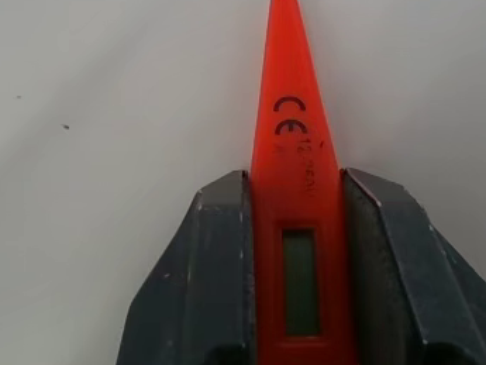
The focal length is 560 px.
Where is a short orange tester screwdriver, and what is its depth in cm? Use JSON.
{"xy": [286, 174], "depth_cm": 9.0}
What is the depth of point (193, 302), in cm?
6.5
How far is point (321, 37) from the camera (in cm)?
11.4
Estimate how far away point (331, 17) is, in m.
0.115
